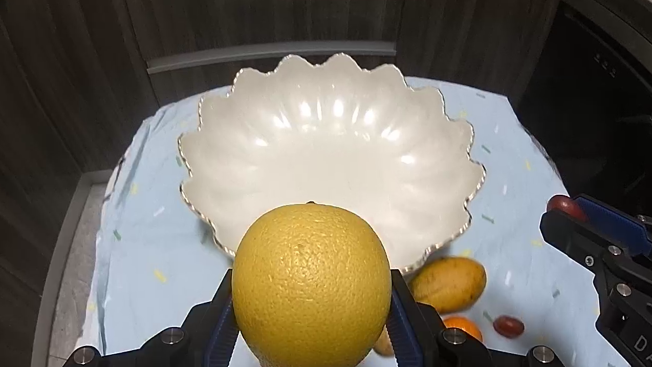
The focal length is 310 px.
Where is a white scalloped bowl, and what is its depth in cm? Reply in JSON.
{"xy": [337, 133], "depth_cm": 37.0}
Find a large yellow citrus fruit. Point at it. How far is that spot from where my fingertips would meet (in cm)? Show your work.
Where the fingertips would meet: at (313, 278), depth ≈ 13.1 cm
Large yellow citrus fruit: at (311, 269), depth ≈ 8.2 cm
Forward = object depth - fingertip depth = 8.2 - 13.1 = -4.9 cm
Right of the fingertips ≈ 0.0 cm
Down from the fingertips ≈ -1.5 cm
Distance = √(forward² + right² + down²) = √((-4.9)² + 0.0² + (-1.5)²) = 5.1 cm
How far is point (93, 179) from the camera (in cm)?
89.2
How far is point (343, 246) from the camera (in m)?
0.087
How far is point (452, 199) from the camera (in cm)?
27.0
